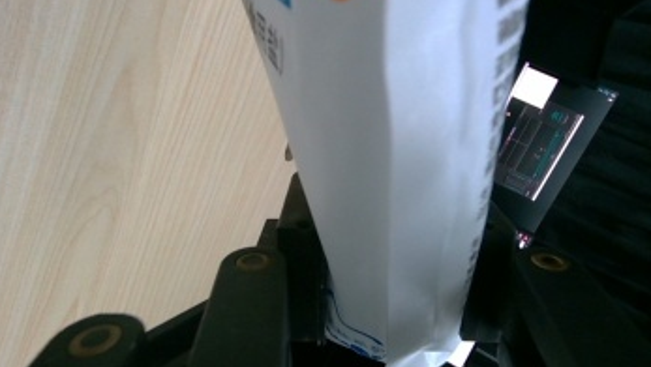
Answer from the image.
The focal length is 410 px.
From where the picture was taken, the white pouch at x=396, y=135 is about 5.2 cm away.
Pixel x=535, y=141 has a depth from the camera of 142.0 cm.
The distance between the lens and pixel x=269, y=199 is 49.0 cm.
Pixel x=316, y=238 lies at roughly 7.8 cm from the camera.
